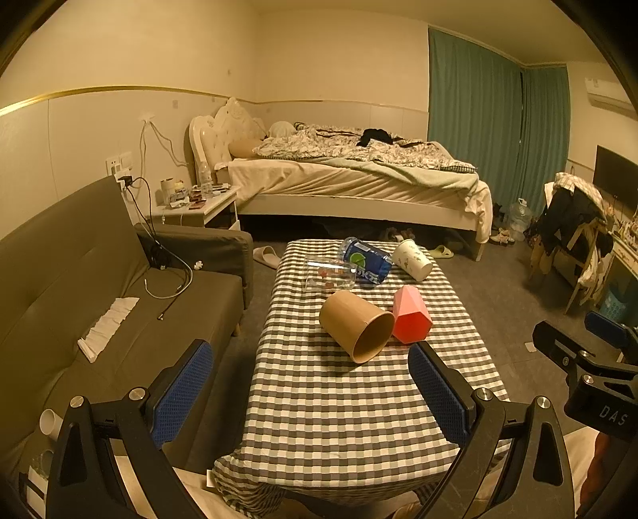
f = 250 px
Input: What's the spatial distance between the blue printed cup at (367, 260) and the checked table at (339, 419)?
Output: 320 millimetres
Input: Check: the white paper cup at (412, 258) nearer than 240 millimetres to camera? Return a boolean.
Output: false
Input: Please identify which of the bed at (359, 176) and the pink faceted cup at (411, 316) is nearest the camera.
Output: the pink faceted cup
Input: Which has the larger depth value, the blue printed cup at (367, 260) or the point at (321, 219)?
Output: the point at (321, 219)
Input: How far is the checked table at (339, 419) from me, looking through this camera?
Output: 271 millimetres
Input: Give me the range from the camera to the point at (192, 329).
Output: 664 millimetres
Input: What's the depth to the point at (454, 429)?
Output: 61 millimetres
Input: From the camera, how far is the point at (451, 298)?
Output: 469 millimetres
